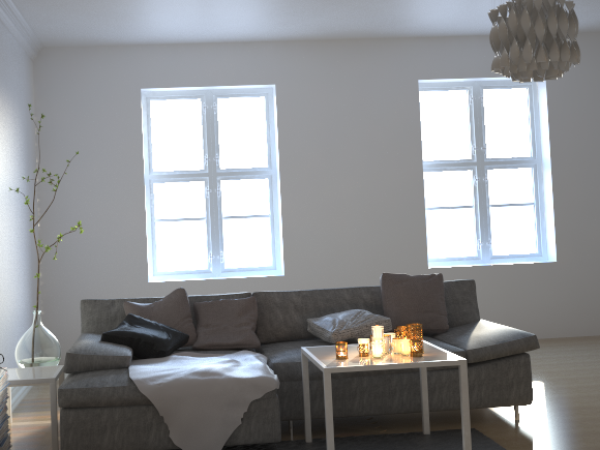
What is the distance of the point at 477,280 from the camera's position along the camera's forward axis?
8.46 meters

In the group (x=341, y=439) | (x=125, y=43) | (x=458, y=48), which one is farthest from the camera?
(x=458, y=48)

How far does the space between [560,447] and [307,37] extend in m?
4.52

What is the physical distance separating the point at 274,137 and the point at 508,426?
13.0 ft

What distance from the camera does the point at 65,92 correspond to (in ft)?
25.9

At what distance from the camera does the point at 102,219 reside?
796 centimetres

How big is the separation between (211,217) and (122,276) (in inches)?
38.0

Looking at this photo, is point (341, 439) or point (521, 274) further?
point (521, 274)

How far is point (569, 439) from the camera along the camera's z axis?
4875mm

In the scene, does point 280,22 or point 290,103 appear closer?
point 280,22

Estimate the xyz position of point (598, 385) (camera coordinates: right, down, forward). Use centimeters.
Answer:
(197, 106, 628)

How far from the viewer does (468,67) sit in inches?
332

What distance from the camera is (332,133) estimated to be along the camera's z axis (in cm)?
826

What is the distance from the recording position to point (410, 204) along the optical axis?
8.36m

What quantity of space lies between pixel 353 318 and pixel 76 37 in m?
3.62

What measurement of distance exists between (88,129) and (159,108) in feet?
2.33

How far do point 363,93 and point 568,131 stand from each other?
1.94m

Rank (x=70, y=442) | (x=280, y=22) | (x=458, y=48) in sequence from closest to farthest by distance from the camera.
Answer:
1. (x=70, y=442)
2. (x=280, y=22)
3. (x=458, y=48)

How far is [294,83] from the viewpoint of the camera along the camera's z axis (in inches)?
323

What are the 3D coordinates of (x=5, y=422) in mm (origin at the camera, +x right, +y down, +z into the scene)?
(-1477, 991, 4577)

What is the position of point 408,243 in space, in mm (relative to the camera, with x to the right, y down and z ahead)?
(970, 164, 8364)

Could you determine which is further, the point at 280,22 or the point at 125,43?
the point at 125,43

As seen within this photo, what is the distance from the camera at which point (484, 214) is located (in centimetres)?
868
